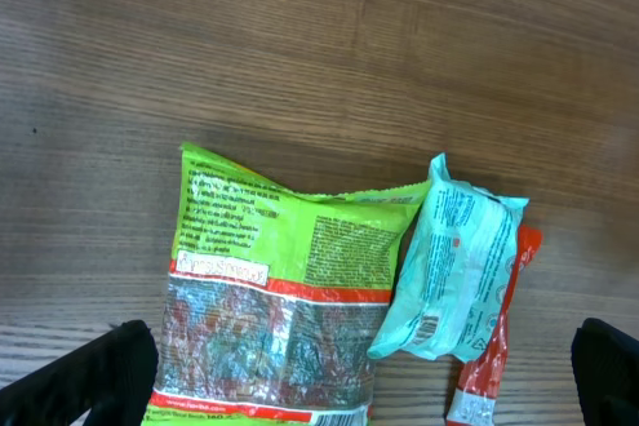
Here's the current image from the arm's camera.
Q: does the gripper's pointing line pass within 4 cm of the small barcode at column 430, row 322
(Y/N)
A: N
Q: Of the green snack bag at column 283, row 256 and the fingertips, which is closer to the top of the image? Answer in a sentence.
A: The green snack bag at column 283, row 256 is nearer the top of the image than the fingertips.
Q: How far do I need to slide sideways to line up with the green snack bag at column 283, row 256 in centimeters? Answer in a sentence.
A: To be in line with the green snack bag at column 283, row 256, the fingertips should slide 4.5 cm left.
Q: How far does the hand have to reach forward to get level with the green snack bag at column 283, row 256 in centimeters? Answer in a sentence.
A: Along the tool axis, the green snack bag at column 283, row 256 sits beyond the tool tip by 12.0 cm.
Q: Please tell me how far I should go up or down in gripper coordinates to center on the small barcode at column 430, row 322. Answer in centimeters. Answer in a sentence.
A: The up/down offset of the small barcode at column 430, row 322 from the tool axis, in the end effector's frame, is 10.3 cm down.
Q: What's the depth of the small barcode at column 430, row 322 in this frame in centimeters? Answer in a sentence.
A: The range from the camera to the small barcode at column 430, row 322 is 24.6 cm.
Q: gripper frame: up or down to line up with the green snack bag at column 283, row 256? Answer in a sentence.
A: To aim directly at the green snack bag at column 283, row 256, the end effector must shift, in its own frame, down.
